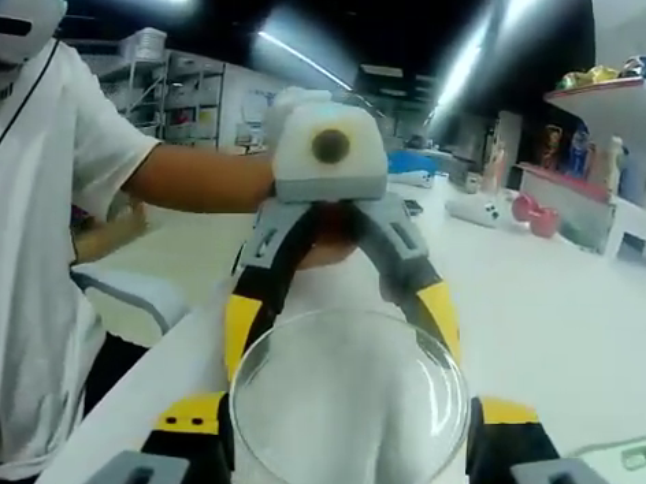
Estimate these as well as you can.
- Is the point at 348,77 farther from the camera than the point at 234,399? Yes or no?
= yes
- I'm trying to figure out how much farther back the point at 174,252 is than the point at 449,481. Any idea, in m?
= 1.95
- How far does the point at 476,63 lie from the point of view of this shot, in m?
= 3.84
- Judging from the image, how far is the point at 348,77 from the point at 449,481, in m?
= 6.67
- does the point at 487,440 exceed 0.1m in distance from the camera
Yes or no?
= no
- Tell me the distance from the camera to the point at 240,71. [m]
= 4.73
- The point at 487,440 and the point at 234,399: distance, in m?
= 0.10
